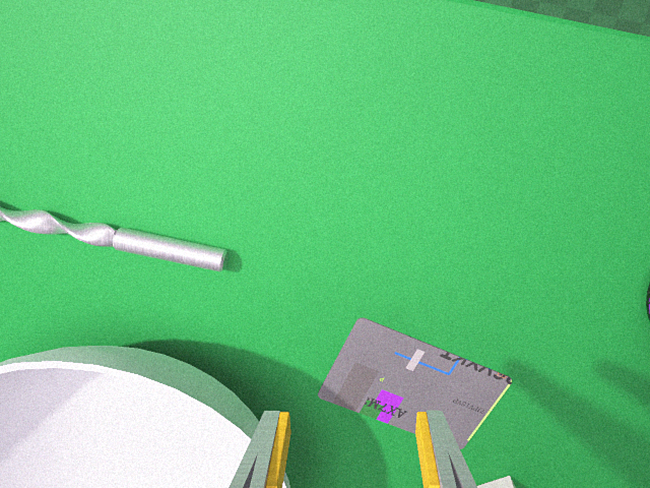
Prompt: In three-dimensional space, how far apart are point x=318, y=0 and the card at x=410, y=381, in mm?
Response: 177 mm

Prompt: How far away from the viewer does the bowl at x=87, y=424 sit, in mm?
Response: 261 mm

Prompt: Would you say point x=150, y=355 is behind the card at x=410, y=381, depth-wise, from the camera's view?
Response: no

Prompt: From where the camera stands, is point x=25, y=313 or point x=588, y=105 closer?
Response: point x=588, y=105

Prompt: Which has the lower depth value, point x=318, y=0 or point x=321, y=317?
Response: point x=318, y=0

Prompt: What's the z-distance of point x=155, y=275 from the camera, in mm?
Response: 225 mm

